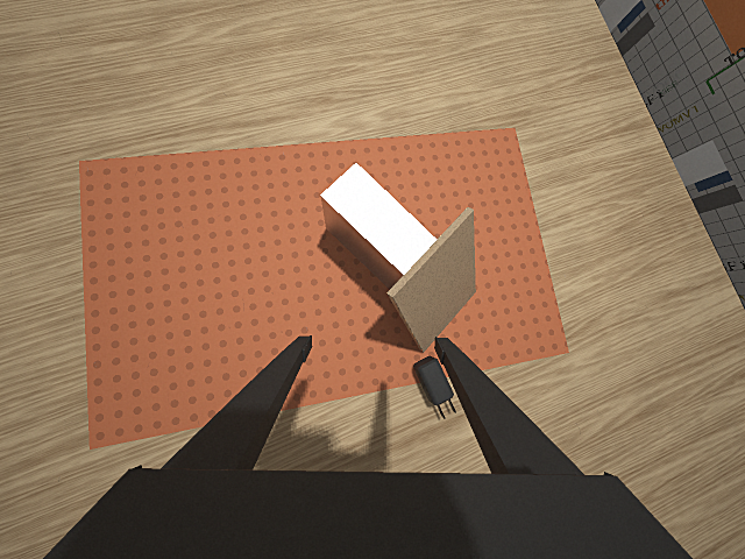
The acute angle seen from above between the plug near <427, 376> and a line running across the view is 65 degrees.
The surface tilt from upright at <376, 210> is 90 degrees.
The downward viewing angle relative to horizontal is 80 degrees.
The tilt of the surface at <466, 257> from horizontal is 56 degrees.
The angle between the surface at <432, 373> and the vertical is 90 degrees.
